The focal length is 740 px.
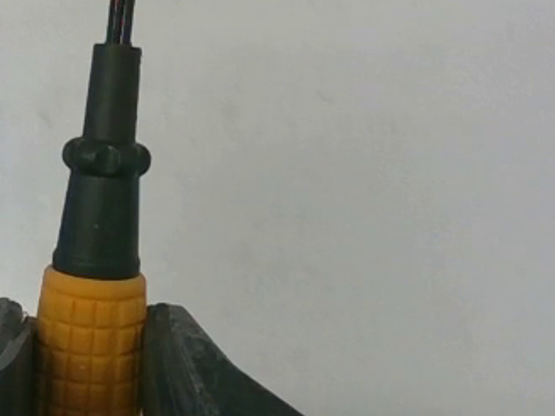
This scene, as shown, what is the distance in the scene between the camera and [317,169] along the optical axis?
0.41 metres

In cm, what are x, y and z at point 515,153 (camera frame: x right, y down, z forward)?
(12.3, -2.9, 43.3)

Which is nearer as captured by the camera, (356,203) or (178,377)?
(178,377)

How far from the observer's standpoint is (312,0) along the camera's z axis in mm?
432

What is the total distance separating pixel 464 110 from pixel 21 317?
35.3 cm

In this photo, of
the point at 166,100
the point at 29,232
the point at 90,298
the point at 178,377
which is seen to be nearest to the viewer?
the point at 178,377

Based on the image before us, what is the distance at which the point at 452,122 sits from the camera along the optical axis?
430mm

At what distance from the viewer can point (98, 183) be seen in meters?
0.12

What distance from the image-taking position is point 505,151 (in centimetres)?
43.2

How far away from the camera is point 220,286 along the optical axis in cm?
38.2

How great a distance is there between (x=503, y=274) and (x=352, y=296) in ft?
0.26

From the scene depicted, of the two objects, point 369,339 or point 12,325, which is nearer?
point 12,325

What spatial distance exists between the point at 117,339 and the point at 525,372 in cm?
32.3

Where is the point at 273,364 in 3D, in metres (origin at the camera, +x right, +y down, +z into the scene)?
(-0.003, 0.078, 0.377)

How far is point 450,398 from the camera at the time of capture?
39.1 centimetres

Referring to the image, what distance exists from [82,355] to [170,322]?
1.6 centimetres

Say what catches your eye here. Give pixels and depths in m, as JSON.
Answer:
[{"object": "screwdriver", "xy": [85, 405], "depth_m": 0.120}]

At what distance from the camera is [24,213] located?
0.37 meters
